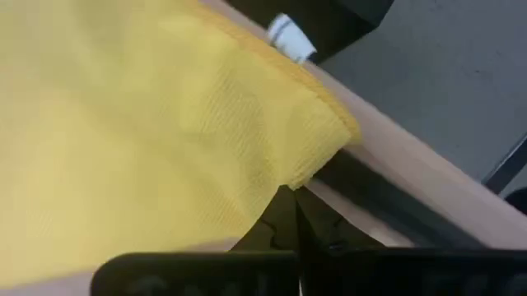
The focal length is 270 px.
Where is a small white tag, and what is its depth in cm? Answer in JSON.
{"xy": [290, 40], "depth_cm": 12.0}
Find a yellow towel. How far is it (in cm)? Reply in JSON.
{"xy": [165, 119], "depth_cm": 12.8}
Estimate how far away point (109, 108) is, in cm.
13.1
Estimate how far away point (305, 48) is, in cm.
12.0
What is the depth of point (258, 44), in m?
0.115
